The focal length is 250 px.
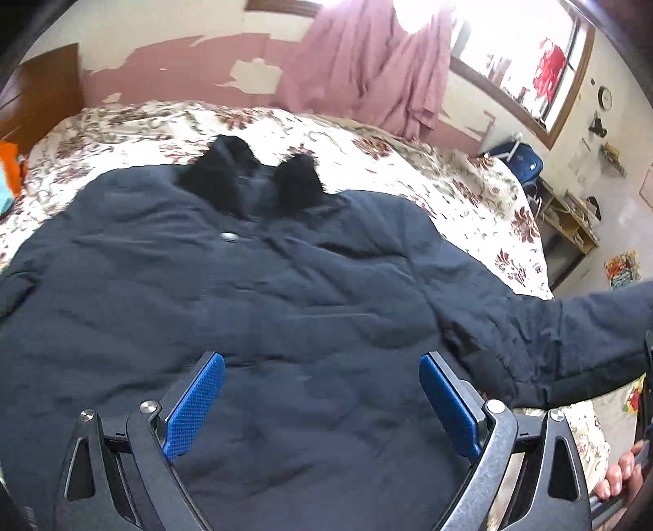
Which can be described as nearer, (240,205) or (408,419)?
(408,419)

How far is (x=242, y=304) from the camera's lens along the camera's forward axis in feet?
0.820

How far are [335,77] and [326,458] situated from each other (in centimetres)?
109.4

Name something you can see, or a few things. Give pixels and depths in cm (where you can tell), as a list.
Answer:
- window (523, 62)
- blue bag (526, 163)
- low shelf (567, 221)
- wooden headboard (44, 90)
- large dark navy jacket (252, 293): 26.1 cm
- floral bedspread (408, 163)

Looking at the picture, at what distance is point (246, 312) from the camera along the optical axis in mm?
246

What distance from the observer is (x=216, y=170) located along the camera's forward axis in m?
0.312

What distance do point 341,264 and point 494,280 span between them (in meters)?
0.245

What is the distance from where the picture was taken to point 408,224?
1.072ft

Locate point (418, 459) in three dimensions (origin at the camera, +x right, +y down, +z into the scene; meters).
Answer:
(0.084, 0.151, 0.169)

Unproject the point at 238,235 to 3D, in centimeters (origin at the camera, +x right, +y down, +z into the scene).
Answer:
(-10.9, -6.4, 31.1)

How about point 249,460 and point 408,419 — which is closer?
point 249,460

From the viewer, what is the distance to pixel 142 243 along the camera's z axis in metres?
0.226

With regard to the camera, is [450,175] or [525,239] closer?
[525,239]

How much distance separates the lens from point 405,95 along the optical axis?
0.767 m

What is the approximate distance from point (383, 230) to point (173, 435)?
0.311 m

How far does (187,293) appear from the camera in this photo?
0.759 feet

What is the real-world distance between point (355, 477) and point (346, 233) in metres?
0.274

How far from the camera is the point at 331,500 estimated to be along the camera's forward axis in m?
0.132
